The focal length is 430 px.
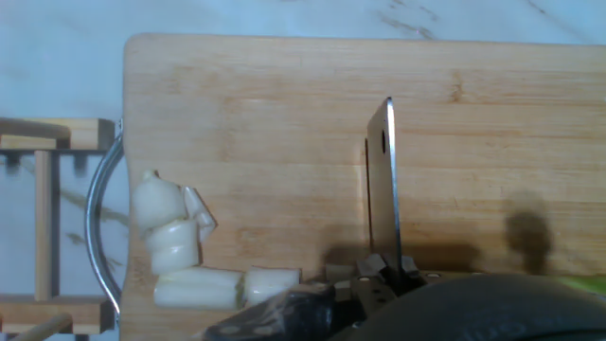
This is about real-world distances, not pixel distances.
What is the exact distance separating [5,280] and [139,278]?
0.096m

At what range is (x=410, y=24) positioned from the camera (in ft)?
0.940

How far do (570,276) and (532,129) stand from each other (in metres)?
0.095

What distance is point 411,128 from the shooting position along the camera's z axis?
268 mm

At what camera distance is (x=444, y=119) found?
26.8 cm

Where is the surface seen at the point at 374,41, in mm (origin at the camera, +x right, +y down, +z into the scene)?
(41, -82, 267)

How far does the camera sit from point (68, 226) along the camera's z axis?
0.925ft

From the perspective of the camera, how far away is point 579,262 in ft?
0.884

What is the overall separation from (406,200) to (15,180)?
25.4cm

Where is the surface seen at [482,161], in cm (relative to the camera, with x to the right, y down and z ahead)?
(10.8, -0.7, 26.8)

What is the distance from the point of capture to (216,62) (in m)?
0.266

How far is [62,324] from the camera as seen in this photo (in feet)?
0.832

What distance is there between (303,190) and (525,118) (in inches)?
5.71

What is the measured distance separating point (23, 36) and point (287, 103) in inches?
7.20

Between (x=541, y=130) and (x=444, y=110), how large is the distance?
0.201ft

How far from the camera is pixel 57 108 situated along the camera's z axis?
0.929 ft

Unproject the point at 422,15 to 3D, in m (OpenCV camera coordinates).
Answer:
(0.076, -0.105, 0.287)

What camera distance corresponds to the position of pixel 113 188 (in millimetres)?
283
